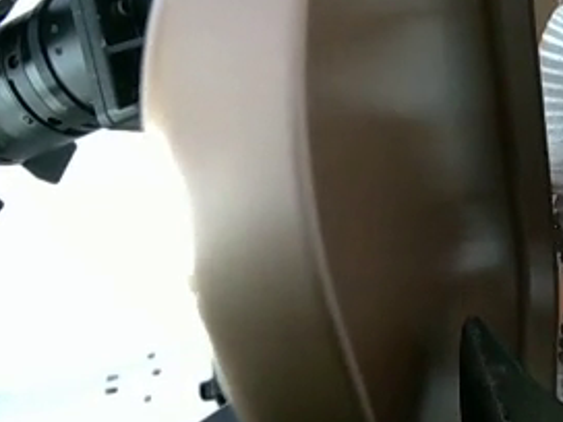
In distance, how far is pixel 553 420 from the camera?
0.094 m

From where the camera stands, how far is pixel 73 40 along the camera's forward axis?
0.331 meters

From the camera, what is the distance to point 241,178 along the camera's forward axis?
72 mm

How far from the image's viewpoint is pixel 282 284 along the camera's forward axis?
0.233 ft

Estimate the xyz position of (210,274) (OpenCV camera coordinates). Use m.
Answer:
(-0.006, 0.006, 0.073)

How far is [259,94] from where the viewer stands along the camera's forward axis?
7.2cm

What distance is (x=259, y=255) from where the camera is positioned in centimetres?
7.1

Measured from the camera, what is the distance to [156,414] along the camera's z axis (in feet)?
1.683

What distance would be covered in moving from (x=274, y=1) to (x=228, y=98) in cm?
1.0

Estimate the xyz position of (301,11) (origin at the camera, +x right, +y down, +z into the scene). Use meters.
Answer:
(0.002, -0.018, 0.074)

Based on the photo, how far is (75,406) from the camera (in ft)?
1.741

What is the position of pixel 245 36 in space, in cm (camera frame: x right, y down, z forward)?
(-0.3, -1.6, 7.4)

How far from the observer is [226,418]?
0.101 meters
